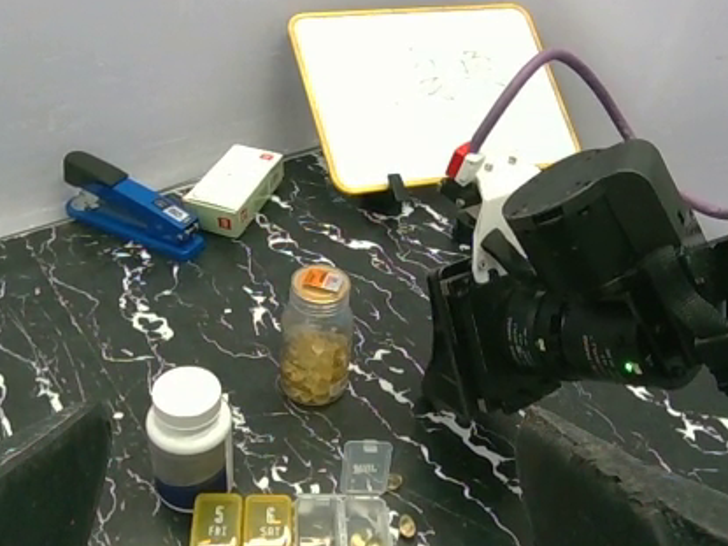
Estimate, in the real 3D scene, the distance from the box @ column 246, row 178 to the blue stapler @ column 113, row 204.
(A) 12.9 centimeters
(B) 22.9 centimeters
A
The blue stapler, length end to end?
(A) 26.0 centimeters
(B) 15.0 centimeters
B
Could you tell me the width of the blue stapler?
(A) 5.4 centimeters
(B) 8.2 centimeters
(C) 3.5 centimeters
A
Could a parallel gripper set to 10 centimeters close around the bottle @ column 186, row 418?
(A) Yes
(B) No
A
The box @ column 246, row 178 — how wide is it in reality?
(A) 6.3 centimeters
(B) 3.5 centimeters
A
